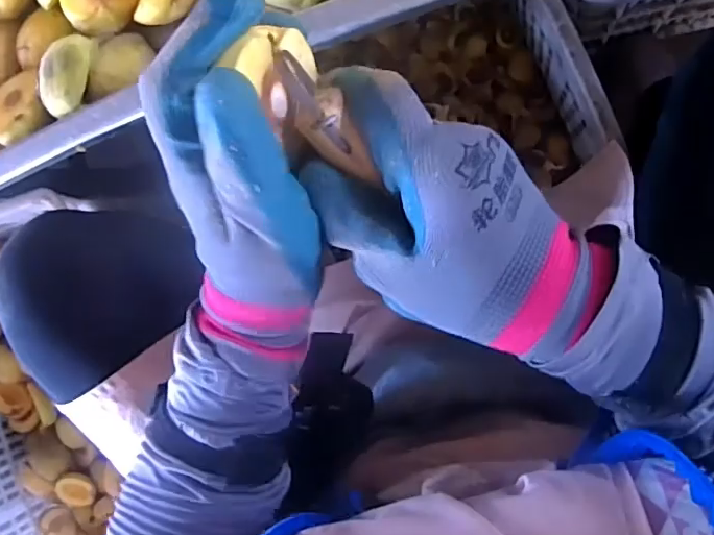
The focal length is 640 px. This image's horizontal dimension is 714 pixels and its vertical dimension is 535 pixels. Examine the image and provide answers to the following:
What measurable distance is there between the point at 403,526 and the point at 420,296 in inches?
4.11

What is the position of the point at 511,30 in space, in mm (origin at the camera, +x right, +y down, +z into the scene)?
(184, -277, 702)

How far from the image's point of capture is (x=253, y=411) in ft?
0.984

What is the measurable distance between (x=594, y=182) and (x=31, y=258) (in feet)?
1.349

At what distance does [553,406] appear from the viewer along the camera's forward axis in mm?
350

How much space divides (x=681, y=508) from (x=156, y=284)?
32.2 cm

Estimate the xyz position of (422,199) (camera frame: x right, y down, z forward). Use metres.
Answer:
(0.024, -0.025, 0.235)

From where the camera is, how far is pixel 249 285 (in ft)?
0.880

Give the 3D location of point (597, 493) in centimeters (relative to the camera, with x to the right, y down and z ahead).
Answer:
(10.3, 9.7, 24.9)

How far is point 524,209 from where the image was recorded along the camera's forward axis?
0.807 feet

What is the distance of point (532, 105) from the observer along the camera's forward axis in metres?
0.731

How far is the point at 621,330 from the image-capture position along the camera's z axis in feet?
0.809

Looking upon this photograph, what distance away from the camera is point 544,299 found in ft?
0.818

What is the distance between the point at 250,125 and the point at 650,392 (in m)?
0.200

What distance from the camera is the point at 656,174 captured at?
0.373m

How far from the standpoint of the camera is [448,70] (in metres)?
0.735
